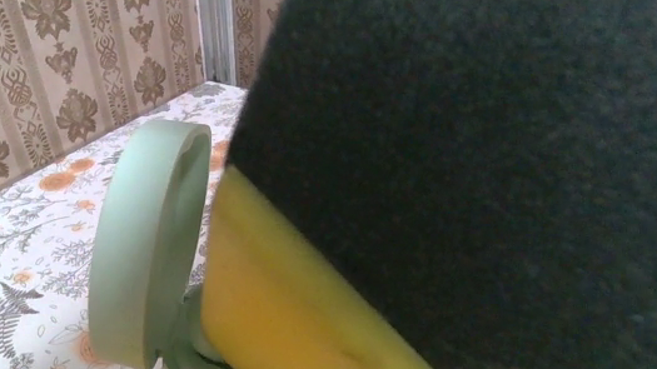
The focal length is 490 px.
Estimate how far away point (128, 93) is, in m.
0.716
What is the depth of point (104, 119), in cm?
69.3
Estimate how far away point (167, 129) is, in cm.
7.6
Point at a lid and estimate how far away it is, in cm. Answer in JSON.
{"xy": [150, 219], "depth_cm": 6.2}
